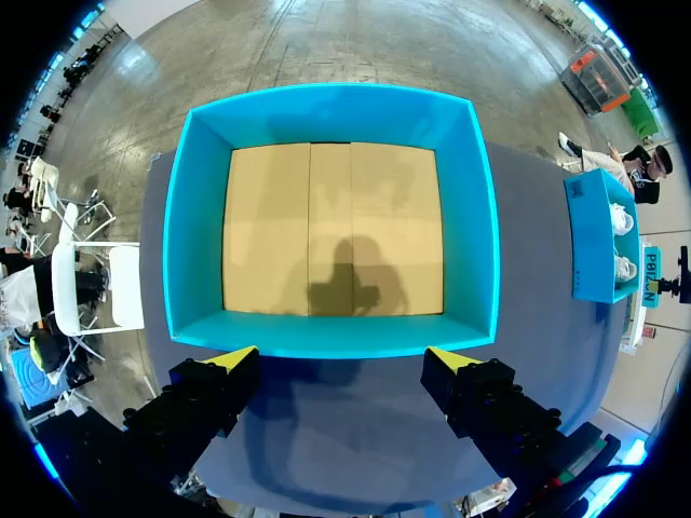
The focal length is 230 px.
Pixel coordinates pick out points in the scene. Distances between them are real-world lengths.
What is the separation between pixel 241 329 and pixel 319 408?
0.698ft

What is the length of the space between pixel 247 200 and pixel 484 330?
1.256ft

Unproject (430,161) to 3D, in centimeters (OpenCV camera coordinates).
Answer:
(14.6, -17.4, 33.7)

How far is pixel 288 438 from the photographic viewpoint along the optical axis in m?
0.342

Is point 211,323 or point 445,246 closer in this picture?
point 211,323

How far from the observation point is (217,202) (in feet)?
1.030

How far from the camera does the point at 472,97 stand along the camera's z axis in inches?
43.23

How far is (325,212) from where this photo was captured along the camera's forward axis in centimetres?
33.9

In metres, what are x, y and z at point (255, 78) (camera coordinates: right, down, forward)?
(-0.607, -1.286, 1.093)

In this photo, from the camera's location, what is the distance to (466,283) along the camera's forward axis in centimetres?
26.5

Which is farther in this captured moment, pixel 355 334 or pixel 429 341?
pixel 355 334

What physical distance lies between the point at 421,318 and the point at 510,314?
0.681ft

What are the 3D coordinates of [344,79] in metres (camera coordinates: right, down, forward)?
(0.010, -1.178, 1.099)

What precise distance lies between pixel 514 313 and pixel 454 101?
382mm

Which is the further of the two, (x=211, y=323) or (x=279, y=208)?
(x=279, y=208)

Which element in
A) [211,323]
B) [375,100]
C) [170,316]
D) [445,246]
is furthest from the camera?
[445,246]

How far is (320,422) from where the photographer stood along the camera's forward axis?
1.124 feet

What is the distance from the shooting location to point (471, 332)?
0.228 meters

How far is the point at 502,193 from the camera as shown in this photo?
34.4 cm

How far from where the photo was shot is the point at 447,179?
305mm

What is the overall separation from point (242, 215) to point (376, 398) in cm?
38.1

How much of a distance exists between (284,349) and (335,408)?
22.3 centimetres

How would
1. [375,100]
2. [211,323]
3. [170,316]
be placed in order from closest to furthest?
[170,316] → [375,100] → [211,323]
